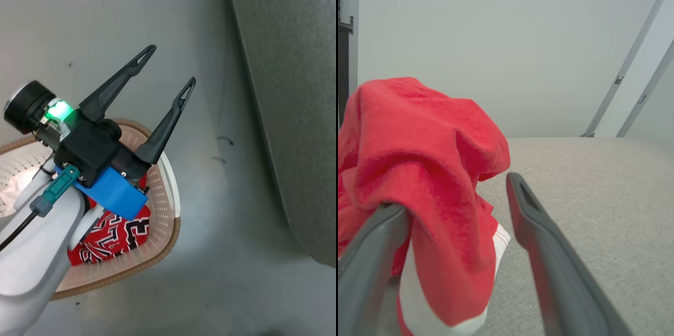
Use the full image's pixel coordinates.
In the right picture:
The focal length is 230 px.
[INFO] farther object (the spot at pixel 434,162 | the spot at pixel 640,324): The spot at pixel 640,324
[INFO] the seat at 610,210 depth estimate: 34.5 cm
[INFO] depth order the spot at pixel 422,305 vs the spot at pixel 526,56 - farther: The spot at pixel 526,56
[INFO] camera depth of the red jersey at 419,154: 9.0 cm
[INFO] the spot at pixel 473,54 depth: 60.9 cm
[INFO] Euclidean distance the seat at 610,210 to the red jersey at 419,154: 31.7 cm
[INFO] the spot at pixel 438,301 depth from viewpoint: 10.0 cm
